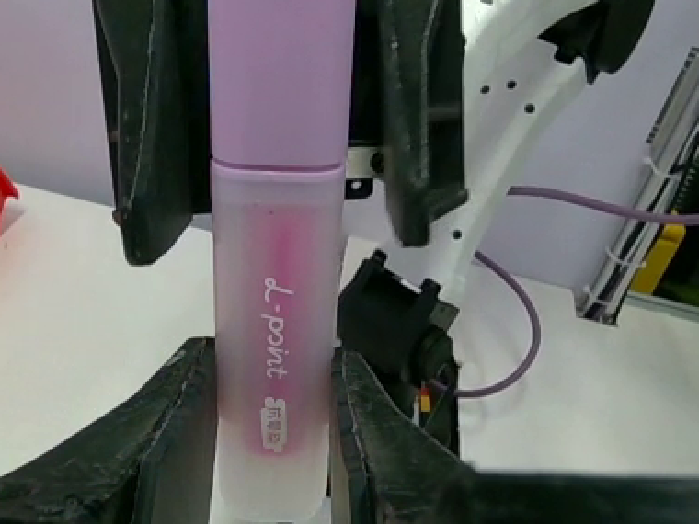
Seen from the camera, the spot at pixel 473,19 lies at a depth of 36.6 centimeters.
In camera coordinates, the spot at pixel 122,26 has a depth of 15.3 centimeters.
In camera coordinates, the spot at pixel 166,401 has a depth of 10.7 centimeters.
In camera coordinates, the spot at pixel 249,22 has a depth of 11.6 centimeters.
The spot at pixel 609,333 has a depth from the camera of 82.3 centimeters.
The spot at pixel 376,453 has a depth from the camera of 9.0 centimeters.
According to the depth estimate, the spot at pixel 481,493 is 3.5 centimeters from the camera.
